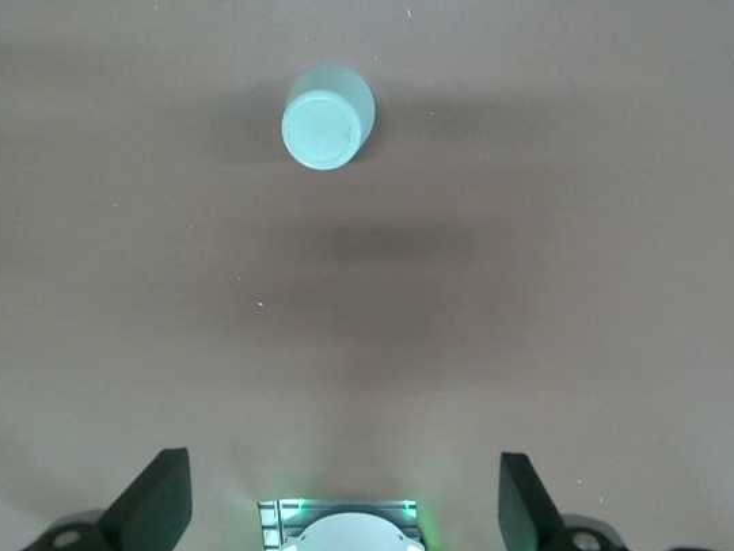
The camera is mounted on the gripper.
Question: Any idea how far the spot at pixel (228,130) is from the spot at pixel (570,124)? Give it in cm.
Answer: The distance is about 29.2 centimetres.

Question: What's the distance to the spot at pixel (191,456) from the camera position? Give it in cm.
Answer: That's 62.1 centimetres.

Question: Guess how far the spot at pixel (554,458) is from the lens. Give it in cm.
Answer: About 61.1 centimetres.

Question: Looking at this photo, is the spot at pixel (570,124) or the spot at pixel (380,444) farther from where the picture was taken?
Answer: My answer is the spot at pixel (380,444).

Question: Please determine whether the spot at pixel (518,448) is closer to the camera than the spot at pixel (228,130). True or false?
Answer: False.

Question: camera to the spot at pixel (665,68) distance pls
Give it in cm.
Answer: That's 41.8 centimetres.

